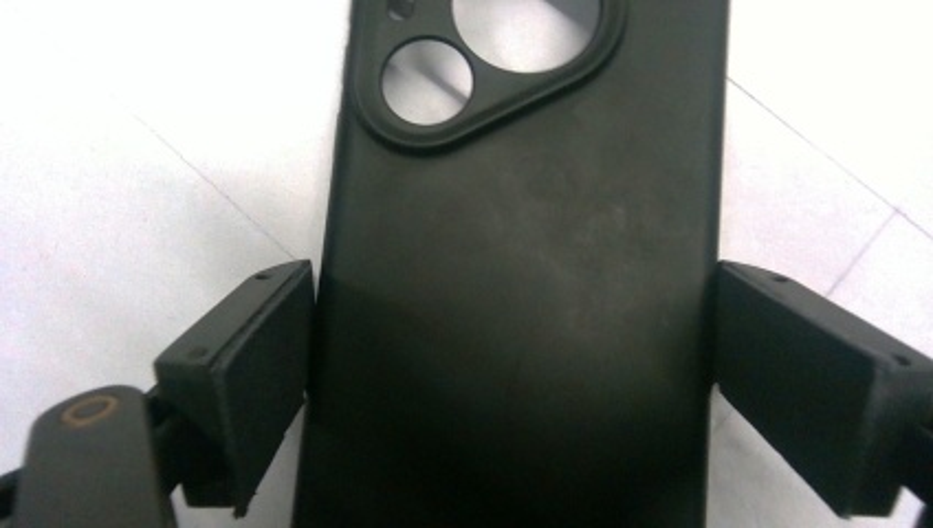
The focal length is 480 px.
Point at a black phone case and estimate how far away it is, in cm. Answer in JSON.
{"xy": [509, 381], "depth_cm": 8.3}
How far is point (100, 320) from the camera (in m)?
0.103
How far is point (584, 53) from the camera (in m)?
0.086
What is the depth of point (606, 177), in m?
0.084
